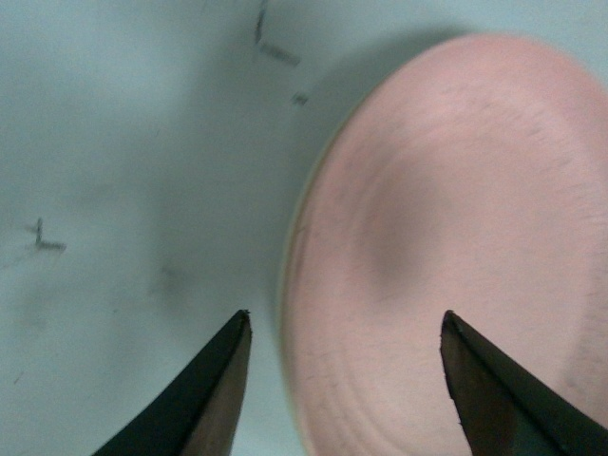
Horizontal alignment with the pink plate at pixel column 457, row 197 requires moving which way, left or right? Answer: Right
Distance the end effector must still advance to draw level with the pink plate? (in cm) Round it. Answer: Roughly 9 cm
